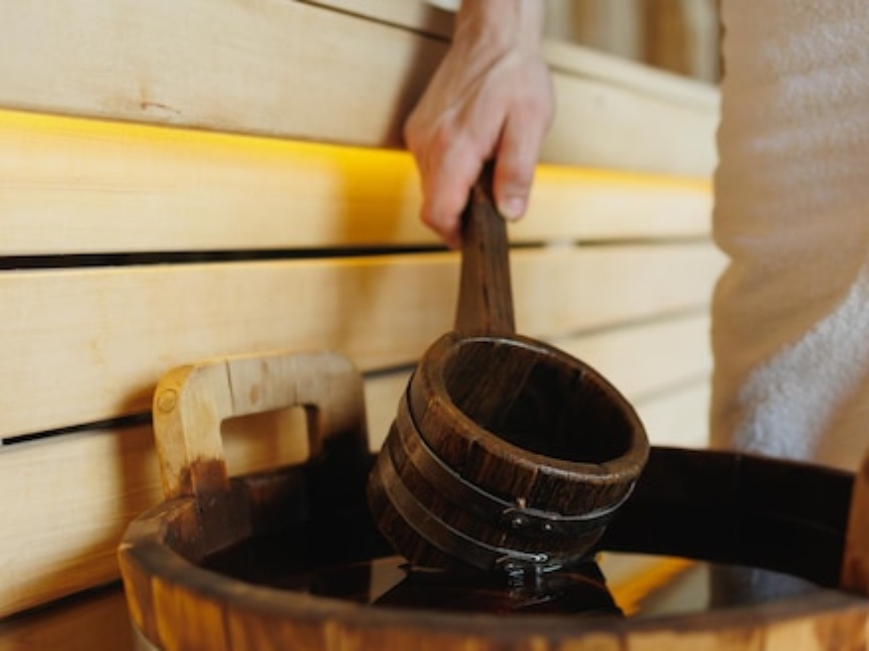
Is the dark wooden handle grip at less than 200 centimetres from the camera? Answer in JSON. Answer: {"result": true}
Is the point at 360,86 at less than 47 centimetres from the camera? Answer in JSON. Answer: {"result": false}
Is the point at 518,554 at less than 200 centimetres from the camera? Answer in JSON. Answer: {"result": true}
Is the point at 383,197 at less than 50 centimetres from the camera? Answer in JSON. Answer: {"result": false}
